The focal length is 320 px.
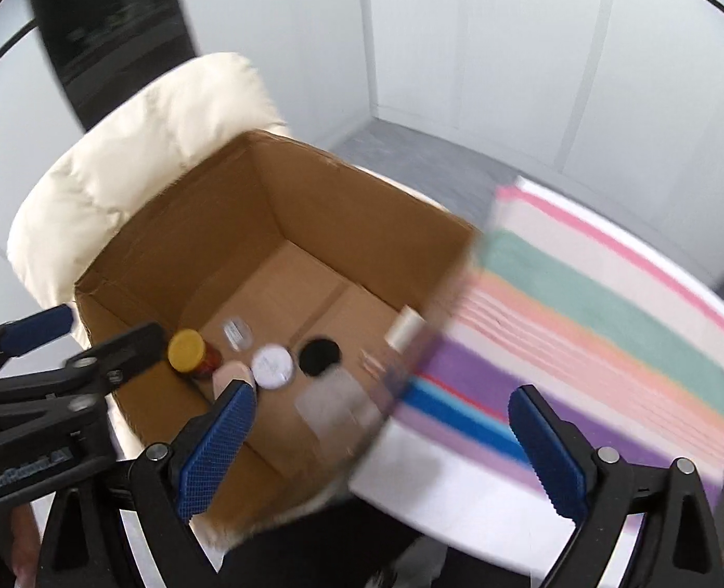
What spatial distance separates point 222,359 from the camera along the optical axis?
41.5 cm

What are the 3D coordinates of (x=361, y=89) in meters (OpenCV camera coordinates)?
(-0.013, -0.924, 1.241)

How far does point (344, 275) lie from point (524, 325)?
25.5 centimetres

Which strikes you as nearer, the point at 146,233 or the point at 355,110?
the point at 146,233

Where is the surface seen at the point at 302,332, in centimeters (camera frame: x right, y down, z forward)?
(-8.0, 5.1, 42.5)

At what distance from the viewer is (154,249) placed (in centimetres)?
32.1

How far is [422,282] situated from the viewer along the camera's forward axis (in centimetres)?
32.8

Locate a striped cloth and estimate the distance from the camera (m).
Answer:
[586,342], 0.336 m

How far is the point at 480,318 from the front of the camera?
36.8 cm

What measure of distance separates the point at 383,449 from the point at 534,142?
3.945 feet

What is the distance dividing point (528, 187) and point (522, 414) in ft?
1.64

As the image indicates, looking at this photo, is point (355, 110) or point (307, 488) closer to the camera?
point (307, 488)

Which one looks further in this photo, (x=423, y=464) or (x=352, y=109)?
(x=352, y=109)

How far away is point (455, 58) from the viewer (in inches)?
36.48

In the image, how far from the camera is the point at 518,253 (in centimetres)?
41.0

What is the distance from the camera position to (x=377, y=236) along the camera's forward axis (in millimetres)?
320

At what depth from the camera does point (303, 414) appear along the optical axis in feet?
1.15

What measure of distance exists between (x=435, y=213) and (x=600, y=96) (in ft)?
3.35
